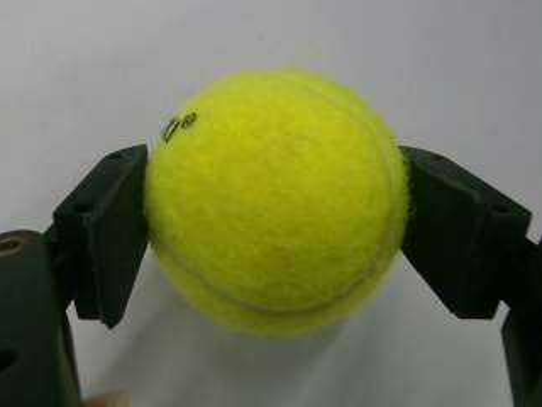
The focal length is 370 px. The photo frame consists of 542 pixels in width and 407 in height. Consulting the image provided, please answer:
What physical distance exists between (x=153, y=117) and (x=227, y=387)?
0.343 ft

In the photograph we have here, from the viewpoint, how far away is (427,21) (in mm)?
198

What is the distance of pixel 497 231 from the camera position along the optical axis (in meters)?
0.078

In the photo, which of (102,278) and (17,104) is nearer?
(102,278)

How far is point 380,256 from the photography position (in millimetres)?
90

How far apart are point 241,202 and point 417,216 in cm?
4.9

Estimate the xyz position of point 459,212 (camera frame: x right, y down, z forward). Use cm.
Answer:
(4.2, 0.2, 8.5)

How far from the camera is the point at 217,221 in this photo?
83 mm

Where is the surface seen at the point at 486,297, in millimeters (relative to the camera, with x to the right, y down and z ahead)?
(48, 21, 85)

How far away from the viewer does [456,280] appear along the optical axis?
0.086 metres

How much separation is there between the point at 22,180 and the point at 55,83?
0.148 feet

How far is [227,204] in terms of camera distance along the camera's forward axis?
8.2 centimetres

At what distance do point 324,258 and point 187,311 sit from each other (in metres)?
0.060

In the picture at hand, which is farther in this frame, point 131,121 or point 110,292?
point 131,121

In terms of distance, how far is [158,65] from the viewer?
0.518ft

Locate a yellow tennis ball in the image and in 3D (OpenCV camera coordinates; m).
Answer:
(276,199), at (0.001, -0.001, 0.081)

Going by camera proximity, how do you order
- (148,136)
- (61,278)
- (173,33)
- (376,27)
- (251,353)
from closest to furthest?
1. (61,278)
2. (251,353)
3. (148,136)
4. (173,33)
5. (376,27)

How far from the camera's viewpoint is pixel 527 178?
169 millimetres
